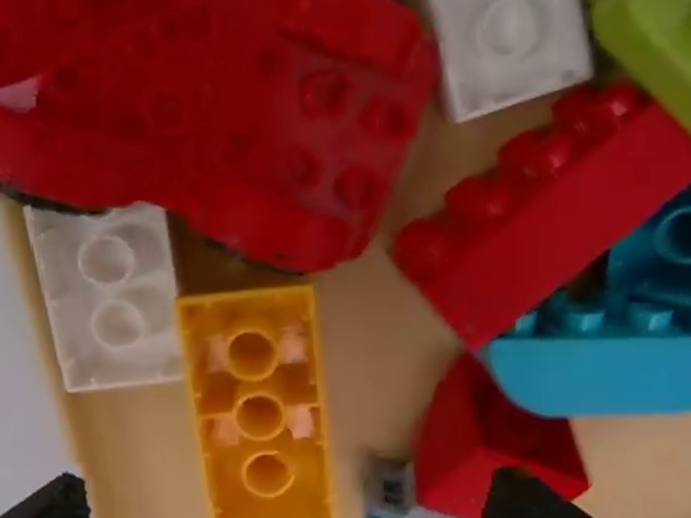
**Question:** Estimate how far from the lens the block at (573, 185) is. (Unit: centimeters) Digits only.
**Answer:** 12.3

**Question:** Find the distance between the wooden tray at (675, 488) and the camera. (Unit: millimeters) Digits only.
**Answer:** 180

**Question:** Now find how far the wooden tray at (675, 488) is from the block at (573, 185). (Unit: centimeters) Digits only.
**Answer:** 11.8

